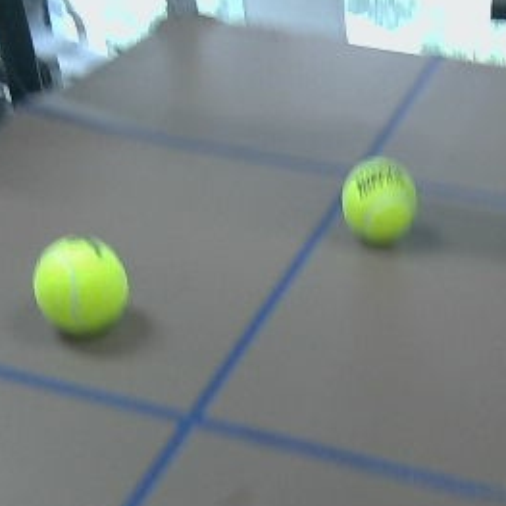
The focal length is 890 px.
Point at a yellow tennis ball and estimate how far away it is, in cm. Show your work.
Position in the image: (81, 287)
Edges: (80, 237), (80, 335)
Size in pixels = 335 − 237 = 98 px
Real size ≈ 7.0 cm
Distance from the camera = focal length × real size / size in pixels = 890 × 7.0 / 98 = 63.6 cm
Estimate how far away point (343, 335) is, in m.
0.656
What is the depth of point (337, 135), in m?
0.890
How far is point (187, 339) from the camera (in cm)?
64.5
